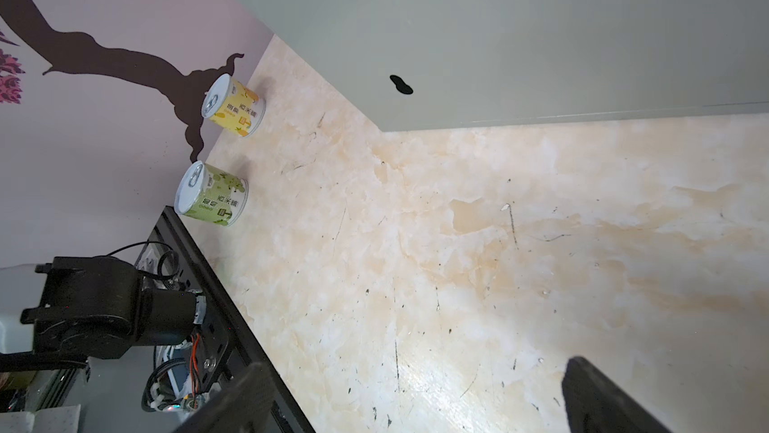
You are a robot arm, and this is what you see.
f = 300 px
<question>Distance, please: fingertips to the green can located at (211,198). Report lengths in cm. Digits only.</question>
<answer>43</answer>
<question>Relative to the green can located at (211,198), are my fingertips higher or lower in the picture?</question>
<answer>lower</answer>
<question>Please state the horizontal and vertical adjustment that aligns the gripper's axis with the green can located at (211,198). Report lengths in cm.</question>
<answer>28 to the left, 10 down</answer>
